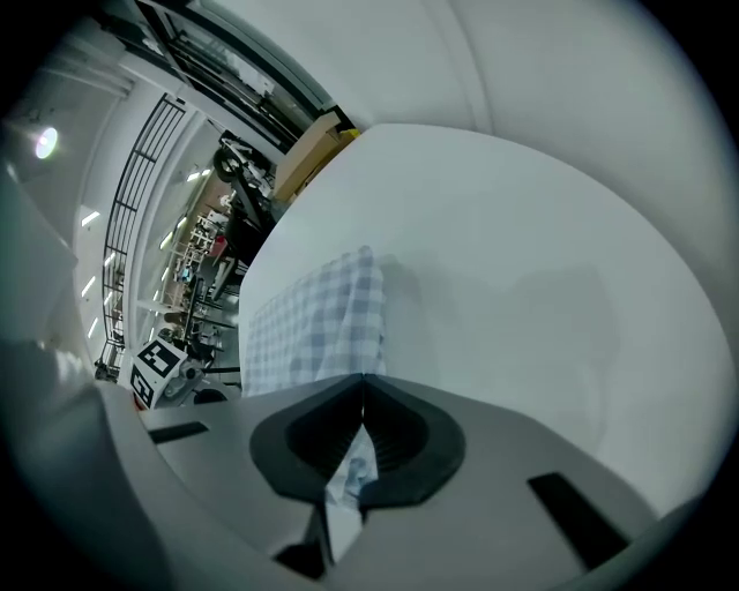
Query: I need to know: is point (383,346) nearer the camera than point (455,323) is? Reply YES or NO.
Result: NO
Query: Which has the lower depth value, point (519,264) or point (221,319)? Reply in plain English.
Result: Of point (519,264) and point (221,319), the camera is closer to point (519,264).
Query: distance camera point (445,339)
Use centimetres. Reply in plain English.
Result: From the viewpoint of this photo, point (445,339) is 12.9 centimeters away.
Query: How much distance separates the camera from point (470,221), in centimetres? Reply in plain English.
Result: The photo places point (470,221) at a depth of 14.6 centimeters.
